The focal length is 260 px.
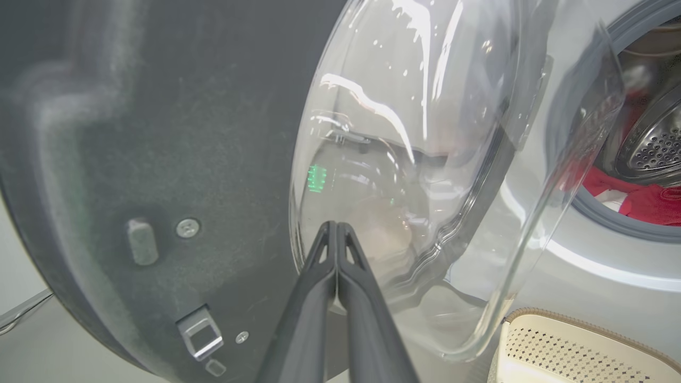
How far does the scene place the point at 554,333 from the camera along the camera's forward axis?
0.45m

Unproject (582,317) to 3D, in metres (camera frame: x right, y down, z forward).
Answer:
(0.415, 0.192, 0.431)

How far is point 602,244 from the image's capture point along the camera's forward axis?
1.256ft

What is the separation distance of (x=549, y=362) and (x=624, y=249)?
25.4cm

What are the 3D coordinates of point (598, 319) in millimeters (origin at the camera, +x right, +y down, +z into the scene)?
(438, 193, 422)

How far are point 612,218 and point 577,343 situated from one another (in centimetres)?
23.7

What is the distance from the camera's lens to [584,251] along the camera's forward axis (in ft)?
1.28

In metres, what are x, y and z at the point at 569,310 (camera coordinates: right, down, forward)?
(0.398, 0.182, 0.440)

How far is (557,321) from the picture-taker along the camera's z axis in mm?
439

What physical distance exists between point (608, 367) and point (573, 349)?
0.199ft

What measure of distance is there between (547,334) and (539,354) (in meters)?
0.05

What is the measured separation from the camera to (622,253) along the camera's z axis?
0.38 m

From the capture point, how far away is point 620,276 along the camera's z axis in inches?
15.25

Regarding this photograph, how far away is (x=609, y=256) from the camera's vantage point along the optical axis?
1.257 feet

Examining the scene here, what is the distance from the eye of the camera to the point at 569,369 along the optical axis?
1.510ft

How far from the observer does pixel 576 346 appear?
0.44 m
